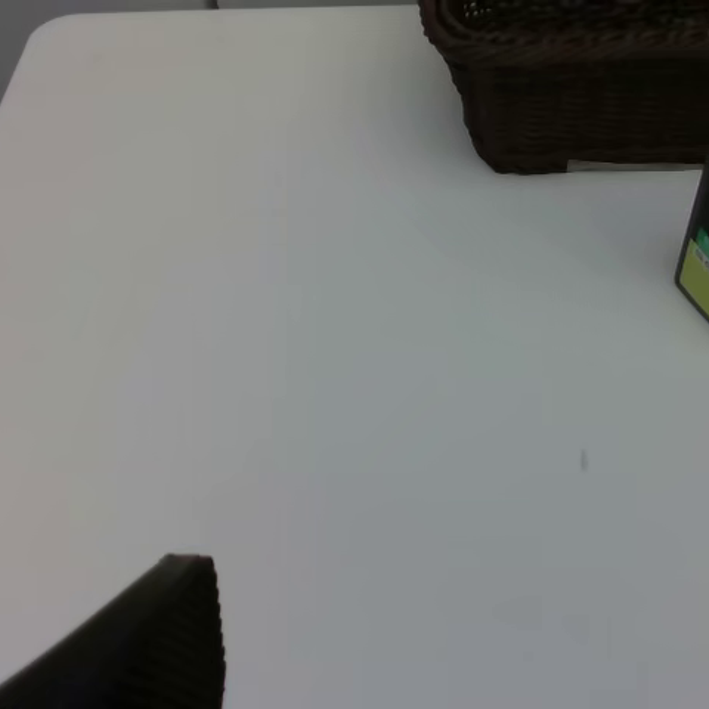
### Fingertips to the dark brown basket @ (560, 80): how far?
37.9 centimetres.

